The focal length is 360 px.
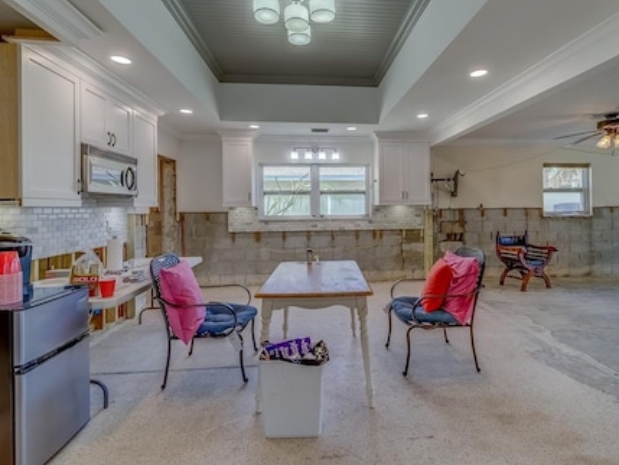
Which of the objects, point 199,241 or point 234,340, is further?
point 199,241

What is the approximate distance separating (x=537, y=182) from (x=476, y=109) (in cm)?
327

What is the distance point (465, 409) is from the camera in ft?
7.84

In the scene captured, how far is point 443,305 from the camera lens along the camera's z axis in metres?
2.96

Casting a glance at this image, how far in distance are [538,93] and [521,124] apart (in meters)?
2.49

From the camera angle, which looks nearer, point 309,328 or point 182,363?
point 182,363

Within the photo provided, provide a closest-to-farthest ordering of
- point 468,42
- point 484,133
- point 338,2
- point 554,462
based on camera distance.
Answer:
point 554,462 → point 468,42 → point 338,2 → point 484,133

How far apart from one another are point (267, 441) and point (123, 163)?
2624mm

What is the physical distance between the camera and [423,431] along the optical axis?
2194 mm

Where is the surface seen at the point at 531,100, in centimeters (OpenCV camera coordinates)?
(202, -120, 304)

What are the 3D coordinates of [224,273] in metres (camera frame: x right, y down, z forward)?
(-1.34, 0.63, 6.00)

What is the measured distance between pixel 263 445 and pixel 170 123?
13.7ft

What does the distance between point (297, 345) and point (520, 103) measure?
2.93 meters

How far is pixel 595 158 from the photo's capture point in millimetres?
6210

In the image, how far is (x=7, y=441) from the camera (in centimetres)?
193

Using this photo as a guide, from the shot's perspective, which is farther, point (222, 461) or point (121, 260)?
point (121, 260)

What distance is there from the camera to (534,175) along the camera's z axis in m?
6.24

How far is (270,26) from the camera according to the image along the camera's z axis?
3230 mm

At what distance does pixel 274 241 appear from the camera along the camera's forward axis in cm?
599

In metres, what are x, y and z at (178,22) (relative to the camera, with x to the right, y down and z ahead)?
(-1.13, -1.84, 3.10)

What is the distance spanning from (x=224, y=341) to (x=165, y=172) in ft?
10.1

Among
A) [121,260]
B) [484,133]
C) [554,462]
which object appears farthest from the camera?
[484,133]

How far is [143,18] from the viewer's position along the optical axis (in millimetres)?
2484
